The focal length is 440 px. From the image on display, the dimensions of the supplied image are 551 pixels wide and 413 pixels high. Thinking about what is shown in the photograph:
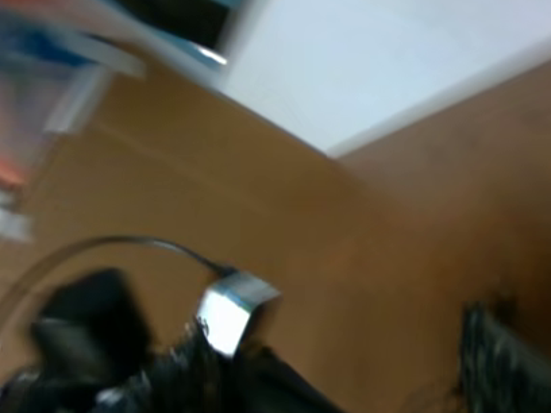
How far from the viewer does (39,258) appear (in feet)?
3.255

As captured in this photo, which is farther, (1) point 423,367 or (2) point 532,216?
(1) point 423,367

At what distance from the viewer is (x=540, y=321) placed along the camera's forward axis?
364mm

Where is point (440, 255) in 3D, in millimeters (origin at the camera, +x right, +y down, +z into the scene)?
(211, 63, 539)

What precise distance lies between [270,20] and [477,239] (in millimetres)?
519

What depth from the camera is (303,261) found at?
3.244ft

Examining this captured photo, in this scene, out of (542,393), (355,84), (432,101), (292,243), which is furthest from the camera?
(292,243)

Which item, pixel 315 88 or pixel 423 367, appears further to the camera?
pixel 315 88

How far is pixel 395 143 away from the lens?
2.715ft

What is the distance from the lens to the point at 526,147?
0.482m

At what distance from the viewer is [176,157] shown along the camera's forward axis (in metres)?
1.086

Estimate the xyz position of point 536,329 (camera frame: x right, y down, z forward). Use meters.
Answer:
(0.230, 0.109, 0.365)

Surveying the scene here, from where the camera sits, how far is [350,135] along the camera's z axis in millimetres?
1032

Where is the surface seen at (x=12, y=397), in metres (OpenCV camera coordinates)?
(-0.190, 0.139, 0.343)

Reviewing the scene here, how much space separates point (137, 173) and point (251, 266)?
13.87 inches

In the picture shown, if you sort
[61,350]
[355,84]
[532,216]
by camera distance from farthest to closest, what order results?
[355,84] → [532,216] → [61,350]

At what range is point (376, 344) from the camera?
579mm

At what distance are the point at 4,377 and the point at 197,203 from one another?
1.723ft

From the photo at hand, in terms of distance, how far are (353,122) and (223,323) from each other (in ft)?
2.501

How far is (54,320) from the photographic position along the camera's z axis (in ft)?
0.969

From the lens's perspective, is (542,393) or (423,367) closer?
(542,393)

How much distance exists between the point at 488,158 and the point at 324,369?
394mm

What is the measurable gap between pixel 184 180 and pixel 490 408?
1.056m
